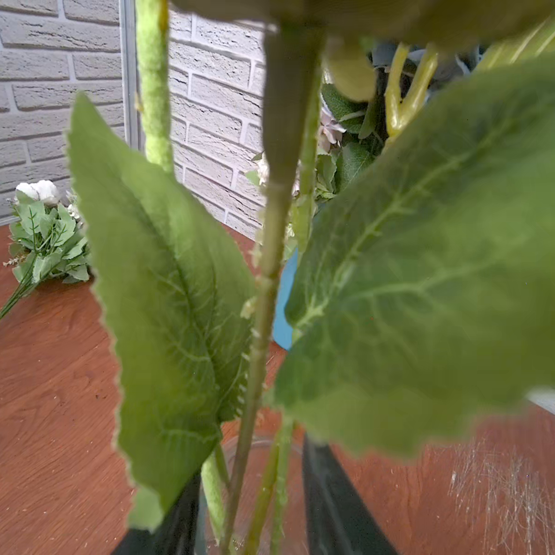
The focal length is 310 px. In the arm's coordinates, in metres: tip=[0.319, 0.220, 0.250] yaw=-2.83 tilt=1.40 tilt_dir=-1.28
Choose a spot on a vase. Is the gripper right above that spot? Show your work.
Vase: at (292, 486)
Going straight down, the gripper lands at: (247, 448)
Offset right in the image: about 0.009 m
Offset up in the image: about -0.015 m
Image right, in the arm's axes = (cos(yaw), sin(yaw)) = (cos(-2.83), sin(-2.83)) = (-0.952, -0.307)
Image up, in the arm's axes = (-sin(yaw), cos(yaw)) = (0.307, -0.952)
Move = offset right * image right + offset up * image up = 0.009 * (-0.952, -0.307) + (-0.015) * (0.307, -0.952) = (-0.013, 0.012) m
Goal = tip + move = (0.319, 0.220) + (-0.013, 0.012) = (0.306, 0.232) m
Length of the move = sqrt((-0.013)^2 + 0.012^2) = 0.018 m
Lined up (within 0.02 m)? 0.018 < 0.02, so yes
